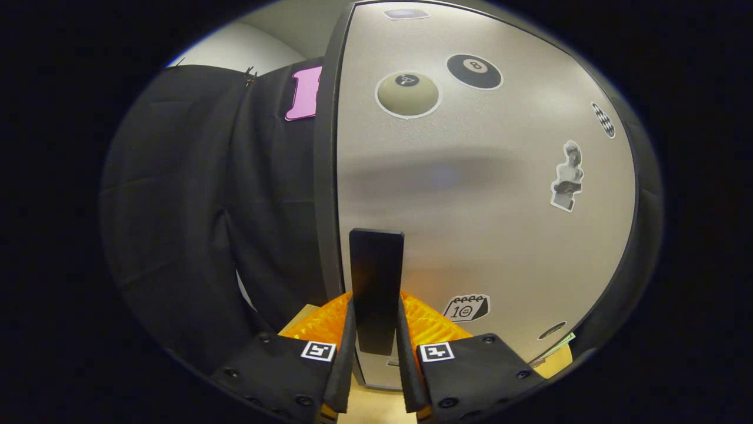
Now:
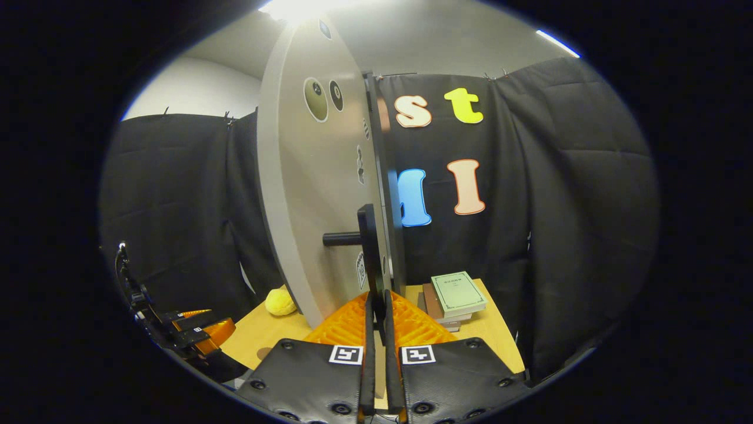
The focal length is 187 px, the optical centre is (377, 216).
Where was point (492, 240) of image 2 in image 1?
hidden
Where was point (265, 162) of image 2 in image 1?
moved
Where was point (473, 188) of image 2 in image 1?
hidden
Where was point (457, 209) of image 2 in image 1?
hidden
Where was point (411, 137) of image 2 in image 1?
hidden
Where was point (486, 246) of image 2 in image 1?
hidden
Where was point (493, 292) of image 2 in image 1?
hidden
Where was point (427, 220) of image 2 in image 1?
hidden
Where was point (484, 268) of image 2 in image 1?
hidden
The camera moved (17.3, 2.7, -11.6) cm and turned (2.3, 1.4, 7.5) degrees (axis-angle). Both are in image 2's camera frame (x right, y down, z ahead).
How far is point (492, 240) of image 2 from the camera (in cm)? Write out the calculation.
Match in image 1: hidden, so can't triangulate
Depth ~ 85.2 cm
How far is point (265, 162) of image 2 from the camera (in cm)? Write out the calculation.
Match in image 1: it moved, so can't triangulate
Depth ~ 8.2 cm
